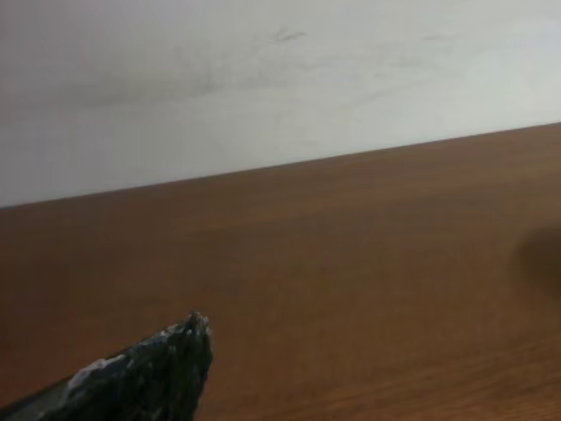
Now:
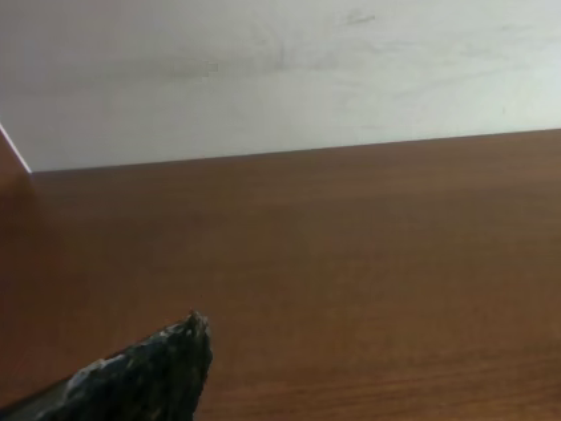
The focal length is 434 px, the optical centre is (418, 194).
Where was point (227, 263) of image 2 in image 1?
[160, 297]
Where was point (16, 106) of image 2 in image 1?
out of view
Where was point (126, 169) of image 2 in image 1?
[44, 206]
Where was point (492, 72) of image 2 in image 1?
[423, 82]
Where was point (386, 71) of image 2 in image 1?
[318, 86]
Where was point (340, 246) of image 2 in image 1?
[280, 267]
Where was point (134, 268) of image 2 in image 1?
[55, 313]
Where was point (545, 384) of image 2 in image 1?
[486, 384]
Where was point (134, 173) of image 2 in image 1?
[53, 209]
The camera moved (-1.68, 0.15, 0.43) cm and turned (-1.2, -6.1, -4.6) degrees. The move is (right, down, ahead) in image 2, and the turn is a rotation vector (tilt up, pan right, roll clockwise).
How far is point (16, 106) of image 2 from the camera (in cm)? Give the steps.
Match in image 1: out of view, so can't triangulate
Depth by eye ≈ 57.7 cm
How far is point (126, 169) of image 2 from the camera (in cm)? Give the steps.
Match in image 1: (44, 206)
Lens distortion: too large to triangulate
Depth by eye ≈ 60.9 cm
